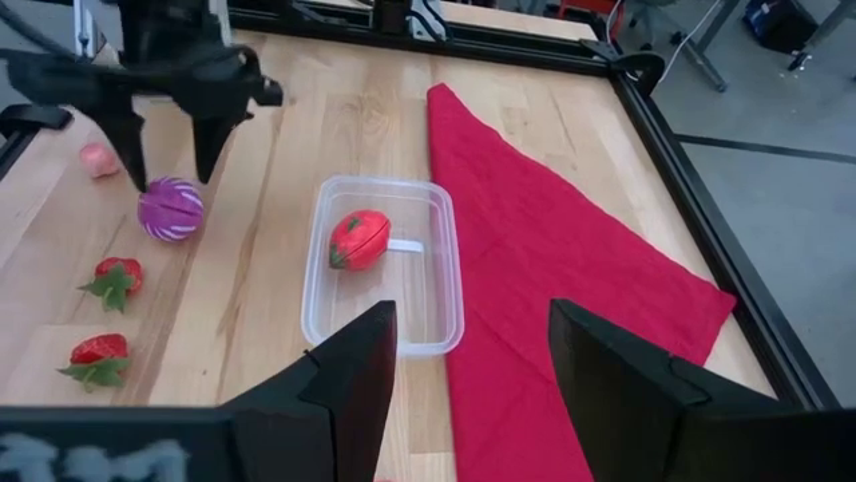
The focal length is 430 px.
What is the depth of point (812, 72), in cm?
311.4
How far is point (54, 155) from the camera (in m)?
0.423
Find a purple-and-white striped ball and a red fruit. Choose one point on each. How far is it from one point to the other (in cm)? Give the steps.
Purple-and-white striped ball: pixel (170, 209), depth ~ 36.4 cm
Red fruit: pixel (361, 232), depth ~ 37.0 cm
Offset across the image ~ 16.3 cm
Depth offset = 37.0 - 36.4 = 0.6 cm
Total distance = sqrt(offset across the image**2 + depth offset**2) = sqrt(16.3**2 + 0.6**2) = 16.3 cm
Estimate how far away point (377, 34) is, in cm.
63.3
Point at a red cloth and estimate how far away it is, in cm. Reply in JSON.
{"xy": [549, 249], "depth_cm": 45.6}
